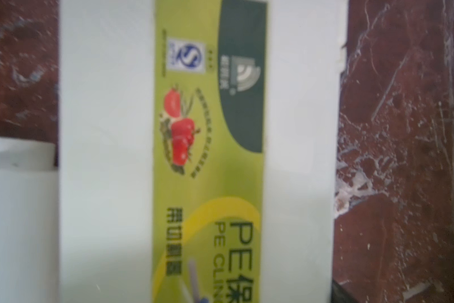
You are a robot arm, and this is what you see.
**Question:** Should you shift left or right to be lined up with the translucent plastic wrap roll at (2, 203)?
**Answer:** left

